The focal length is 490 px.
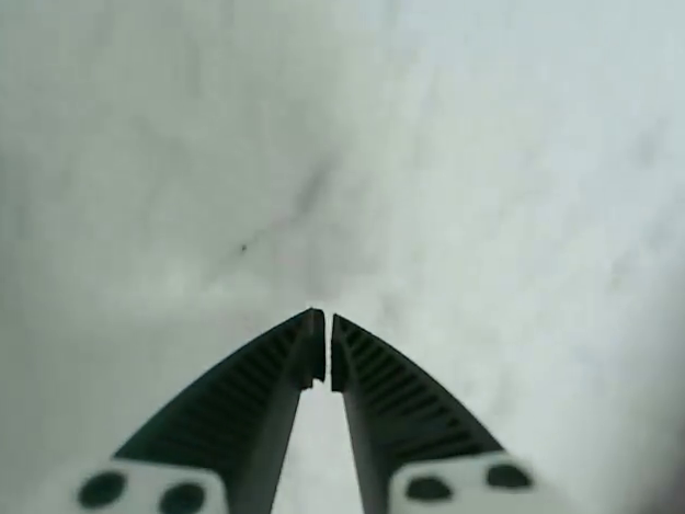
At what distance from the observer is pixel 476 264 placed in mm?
132

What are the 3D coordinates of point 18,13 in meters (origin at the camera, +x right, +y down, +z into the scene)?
(-0.078, -0.059, 0.119)

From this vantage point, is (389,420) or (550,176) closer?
(389,420)

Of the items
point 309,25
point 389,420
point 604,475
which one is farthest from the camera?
point 604,475

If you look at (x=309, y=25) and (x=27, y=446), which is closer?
(x=309, y=25)

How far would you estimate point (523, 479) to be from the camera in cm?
7.4

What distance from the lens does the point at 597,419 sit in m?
0.144

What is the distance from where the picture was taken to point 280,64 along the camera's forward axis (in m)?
0.121

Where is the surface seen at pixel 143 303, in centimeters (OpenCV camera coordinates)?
(-5.5, 1.3, 13.8)

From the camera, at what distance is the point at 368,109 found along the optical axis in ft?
0.403

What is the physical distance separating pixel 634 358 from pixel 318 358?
0.293ft

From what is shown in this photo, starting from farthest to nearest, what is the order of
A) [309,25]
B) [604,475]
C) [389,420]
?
[604,475]
[309,25]
[389,420]

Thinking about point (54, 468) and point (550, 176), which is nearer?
point (550, 176)

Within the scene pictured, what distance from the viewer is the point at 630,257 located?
13.1cm

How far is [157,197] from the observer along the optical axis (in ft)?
0.426

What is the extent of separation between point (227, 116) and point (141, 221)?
0.118ft

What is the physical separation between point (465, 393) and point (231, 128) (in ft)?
0.319

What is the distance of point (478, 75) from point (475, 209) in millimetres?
33

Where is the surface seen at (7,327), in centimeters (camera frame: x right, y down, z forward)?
(-9.4, 2.0, 14.0)

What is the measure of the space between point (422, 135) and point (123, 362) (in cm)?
10.4

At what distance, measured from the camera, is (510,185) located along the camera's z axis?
0.127 meters

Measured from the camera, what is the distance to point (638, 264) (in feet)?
0.430

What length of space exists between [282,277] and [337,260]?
16 millimetres
